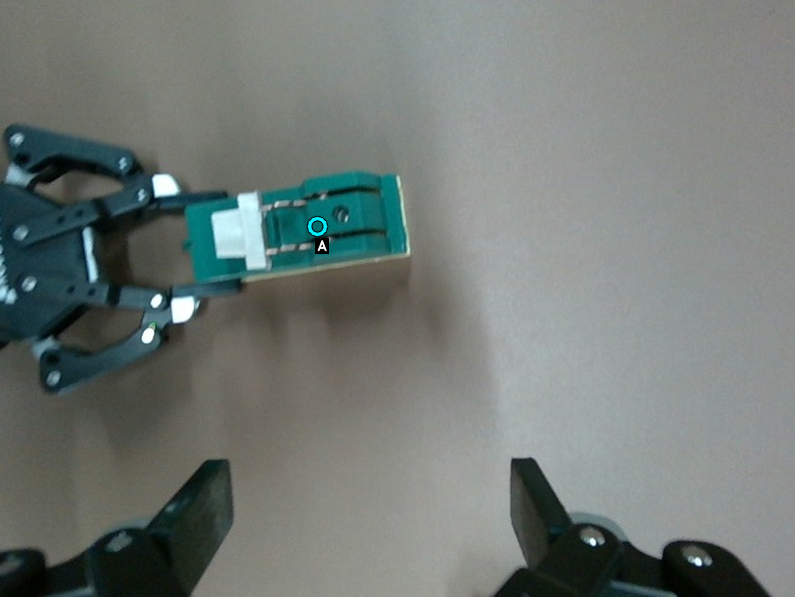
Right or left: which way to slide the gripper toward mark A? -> Going by the photo, left.
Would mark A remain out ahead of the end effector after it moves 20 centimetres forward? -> no
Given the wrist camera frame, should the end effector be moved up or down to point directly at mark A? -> Move up in the image.
